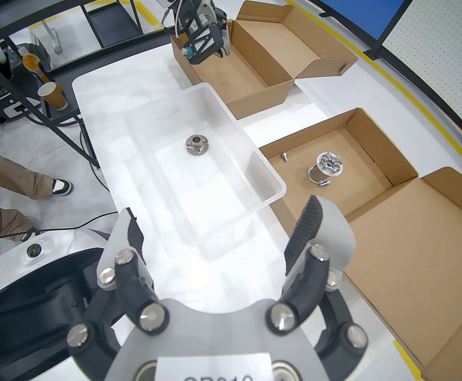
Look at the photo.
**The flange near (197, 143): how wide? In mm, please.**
about 54 mm

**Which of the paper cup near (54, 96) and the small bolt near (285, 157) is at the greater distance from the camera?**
the paper cup

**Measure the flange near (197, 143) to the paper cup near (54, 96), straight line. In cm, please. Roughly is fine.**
about 69 cm

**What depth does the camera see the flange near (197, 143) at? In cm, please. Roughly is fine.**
about 40 cm

